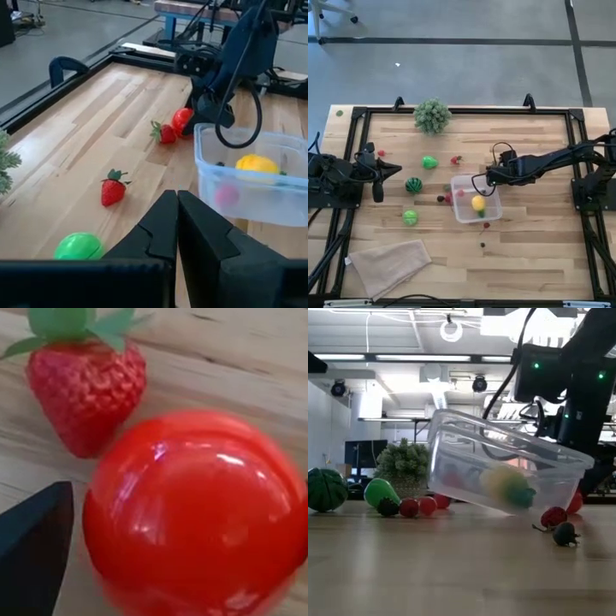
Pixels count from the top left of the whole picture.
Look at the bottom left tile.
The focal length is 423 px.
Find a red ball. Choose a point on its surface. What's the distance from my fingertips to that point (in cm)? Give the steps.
Where the fingertips would meet: at (193, 498), depth: about 10.9 cm
Red ball: at (195, 521), depth: about 8.2 cm
Ahead = object depth - fingertip depth = 8.2 - 10.9 = -2.7 cm
Right of the fingertips: about -0.2 cm
Down from the fingertips: about 0.0 cm
Total distance = sqrt(ahead^2 + right^2 + down^2) = sqrt((-2.7)^2 + (-0.2)^2 + 0.0^2) = 2.7 cm
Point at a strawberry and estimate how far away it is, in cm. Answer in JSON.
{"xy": [83, 380], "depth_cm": 10.1}
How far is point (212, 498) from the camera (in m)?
0.08
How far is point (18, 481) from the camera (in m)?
0.13
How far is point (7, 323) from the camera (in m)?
0.13
